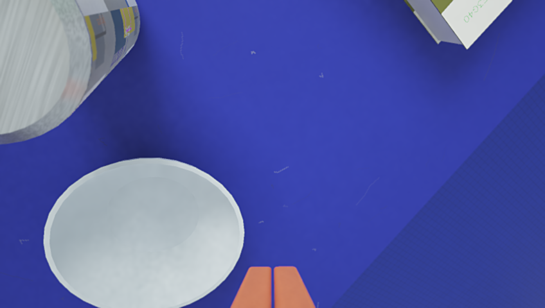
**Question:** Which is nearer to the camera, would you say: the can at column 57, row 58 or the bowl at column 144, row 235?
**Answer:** The can is nearer the lens.

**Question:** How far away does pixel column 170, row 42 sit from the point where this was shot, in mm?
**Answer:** 213 mm or so.

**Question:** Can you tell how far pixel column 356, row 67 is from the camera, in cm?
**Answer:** It's roughly 24.9 cm from the lens.

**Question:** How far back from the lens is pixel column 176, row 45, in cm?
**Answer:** 21.4 cm or so.

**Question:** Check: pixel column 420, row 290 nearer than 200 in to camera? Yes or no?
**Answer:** Yes

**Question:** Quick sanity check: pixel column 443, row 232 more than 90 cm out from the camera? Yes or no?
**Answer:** Yes

